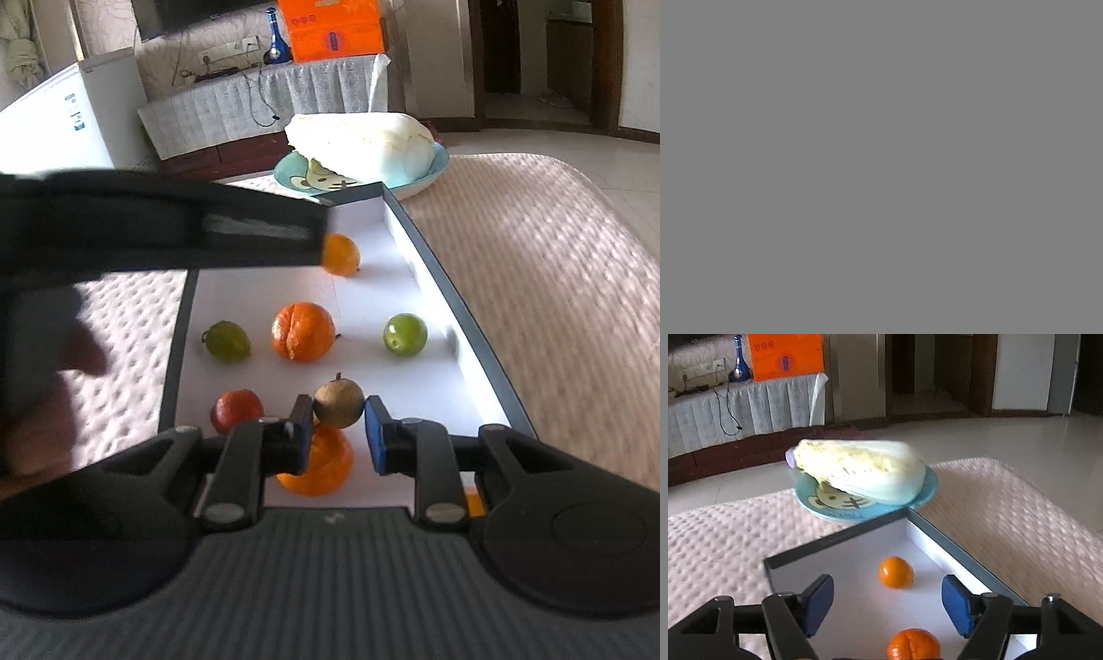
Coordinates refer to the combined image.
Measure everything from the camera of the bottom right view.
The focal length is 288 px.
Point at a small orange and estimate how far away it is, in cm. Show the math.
Position in the image: (896, 573)
Endpoints: (878, 570), (913, 574)
Size in pixels = sqrt((913 - 878)^2 + (574 - 570)^2) = 35 px
Real size ≈ 3.6 cm
Depth = focal length * real size / size in pixels = 288 * 3.6 / 35 = 29.6 cm
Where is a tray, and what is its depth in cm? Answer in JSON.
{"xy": [970, 569], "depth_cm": 26.4}
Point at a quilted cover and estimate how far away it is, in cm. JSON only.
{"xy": [678, 549], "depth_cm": 32.5}
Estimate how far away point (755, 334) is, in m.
1.17
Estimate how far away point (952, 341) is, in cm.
264.9
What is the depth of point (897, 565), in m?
0.28
